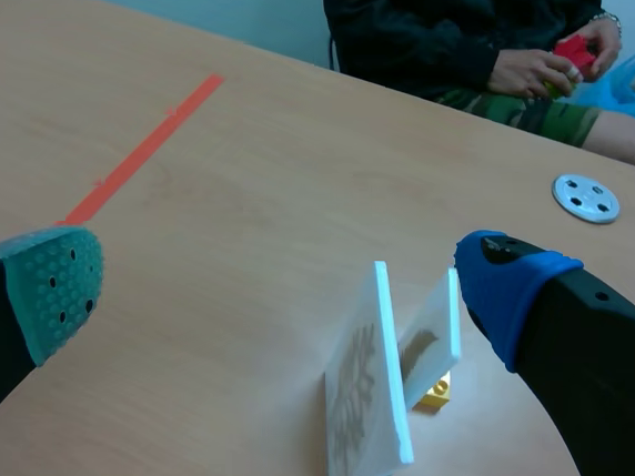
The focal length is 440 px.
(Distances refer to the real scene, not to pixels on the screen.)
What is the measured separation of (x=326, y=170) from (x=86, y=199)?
0.245 meters

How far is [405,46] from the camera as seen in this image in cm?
70.7

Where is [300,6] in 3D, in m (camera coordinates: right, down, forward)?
(-0.043, -0.578, 1.073)

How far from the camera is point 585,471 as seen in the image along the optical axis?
0.243ft

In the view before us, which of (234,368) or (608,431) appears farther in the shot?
(234,368)

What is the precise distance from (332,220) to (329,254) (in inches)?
1.67

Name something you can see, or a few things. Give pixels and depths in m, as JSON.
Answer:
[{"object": "standing leaf card", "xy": [359, 417], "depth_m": 0.227}]

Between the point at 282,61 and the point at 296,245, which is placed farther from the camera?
the point at 282,61

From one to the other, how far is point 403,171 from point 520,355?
16.18 inches

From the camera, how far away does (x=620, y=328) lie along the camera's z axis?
6.6 cm

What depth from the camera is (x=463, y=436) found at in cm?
31.7

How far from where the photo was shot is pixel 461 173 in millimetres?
494

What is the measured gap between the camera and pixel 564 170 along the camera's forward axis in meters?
0.513

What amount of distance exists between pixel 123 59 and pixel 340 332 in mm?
467

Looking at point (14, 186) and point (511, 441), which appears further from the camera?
point (14, 186)

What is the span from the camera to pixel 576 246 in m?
0.441

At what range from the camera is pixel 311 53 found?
114.8 centimetres

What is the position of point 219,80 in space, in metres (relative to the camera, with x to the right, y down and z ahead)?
(-0.128, -0.205, 0.563)
